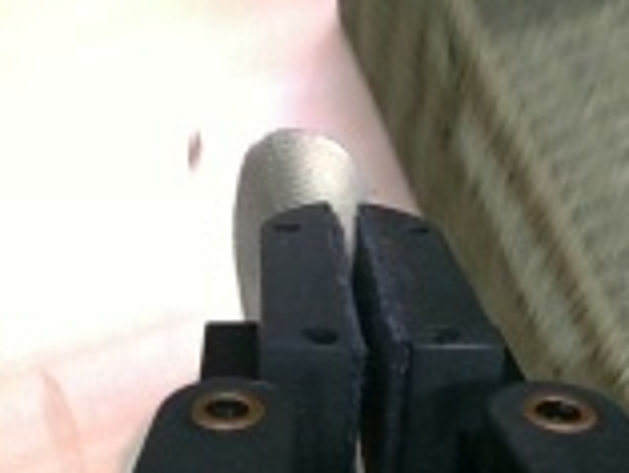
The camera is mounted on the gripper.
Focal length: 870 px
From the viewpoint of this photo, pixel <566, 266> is 8.5 inches away.
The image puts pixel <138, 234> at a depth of 13.3 inches.
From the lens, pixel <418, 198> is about 13.3 inches away.
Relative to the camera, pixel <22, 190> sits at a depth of 13.5 inches.
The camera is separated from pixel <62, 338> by 12.9 inches.
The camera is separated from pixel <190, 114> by 13.9 inches.
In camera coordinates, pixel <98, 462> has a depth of 12.4 inches.
